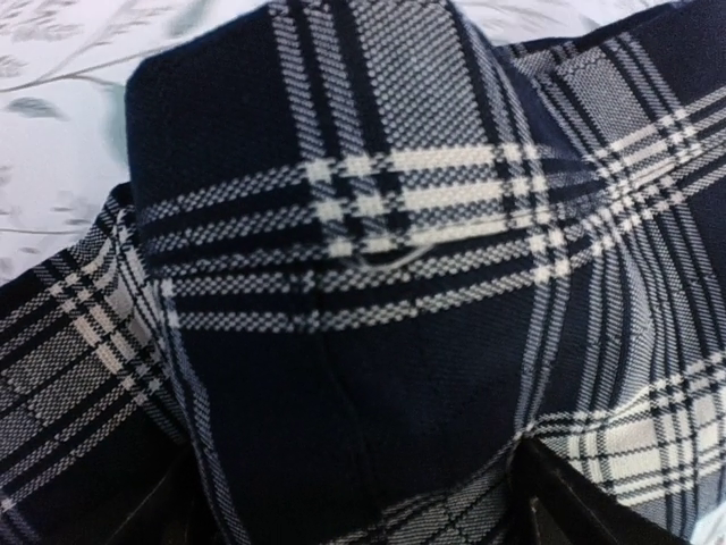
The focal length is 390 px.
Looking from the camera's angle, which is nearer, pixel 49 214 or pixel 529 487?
pixel 529 487

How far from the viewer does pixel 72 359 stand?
3.06 inches

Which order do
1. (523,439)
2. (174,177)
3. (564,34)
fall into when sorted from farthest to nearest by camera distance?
(564,34) → (523,439) → (174,177)

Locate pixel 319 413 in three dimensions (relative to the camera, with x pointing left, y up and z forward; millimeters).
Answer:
(7, -26, 66)

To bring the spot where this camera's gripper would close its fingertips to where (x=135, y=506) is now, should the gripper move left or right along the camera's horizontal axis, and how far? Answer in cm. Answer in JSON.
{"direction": "left", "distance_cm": 4.5}

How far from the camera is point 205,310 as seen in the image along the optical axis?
6.6 centimetres

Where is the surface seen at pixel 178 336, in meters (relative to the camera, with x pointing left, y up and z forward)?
(0.034, -0.013, 0.067)

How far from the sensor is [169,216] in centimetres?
6.3

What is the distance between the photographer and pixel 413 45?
0.061 metres

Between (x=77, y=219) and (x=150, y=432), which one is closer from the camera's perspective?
(x=150, y=432)

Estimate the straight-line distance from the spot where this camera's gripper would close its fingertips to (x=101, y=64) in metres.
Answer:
0.164

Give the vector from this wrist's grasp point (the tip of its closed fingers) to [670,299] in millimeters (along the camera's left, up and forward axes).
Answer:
(-104, 41, 7)

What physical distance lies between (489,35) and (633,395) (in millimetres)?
145

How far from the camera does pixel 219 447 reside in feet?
0.217

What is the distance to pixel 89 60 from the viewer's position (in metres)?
0.110

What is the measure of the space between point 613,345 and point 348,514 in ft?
0.274

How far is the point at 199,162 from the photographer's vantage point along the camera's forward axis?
6.1cm

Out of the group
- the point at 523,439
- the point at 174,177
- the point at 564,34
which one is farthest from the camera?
the point at 564,34

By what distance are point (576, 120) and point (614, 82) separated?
25 millimetres

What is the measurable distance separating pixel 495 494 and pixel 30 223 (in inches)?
6.47

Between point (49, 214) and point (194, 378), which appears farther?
point (49, 214)

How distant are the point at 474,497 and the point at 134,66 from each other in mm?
172

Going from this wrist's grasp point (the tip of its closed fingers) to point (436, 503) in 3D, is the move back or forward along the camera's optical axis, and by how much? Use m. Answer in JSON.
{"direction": "back", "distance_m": 0.022}

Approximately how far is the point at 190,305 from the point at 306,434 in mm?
32

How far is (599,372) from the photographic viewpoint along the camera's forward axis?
9.2cm

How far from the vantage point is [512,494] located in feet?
0.271

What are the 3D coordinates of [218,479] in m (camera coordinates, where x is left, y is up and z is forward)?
(0.028, -0.042, 0.066)
